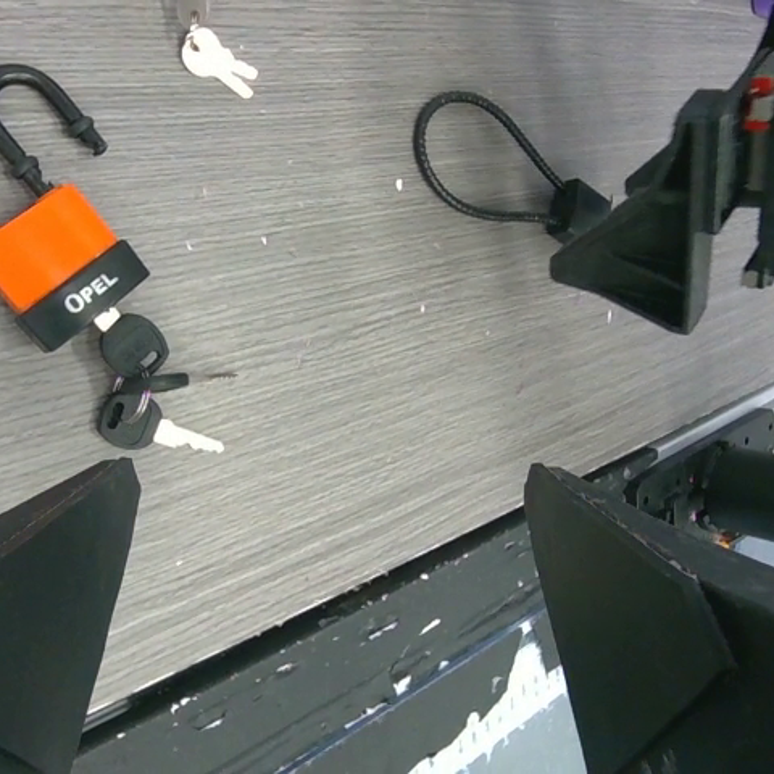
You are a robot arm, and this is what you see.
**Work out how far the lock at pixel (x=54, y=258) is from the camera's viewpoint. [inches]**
9

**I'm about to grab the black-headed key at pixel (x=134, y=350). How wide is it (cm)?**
2

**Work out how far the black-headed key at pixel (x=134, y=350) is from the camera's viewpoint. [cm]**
26

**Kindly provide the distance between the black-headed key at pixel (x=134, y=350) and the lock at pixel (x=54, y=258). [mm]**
43

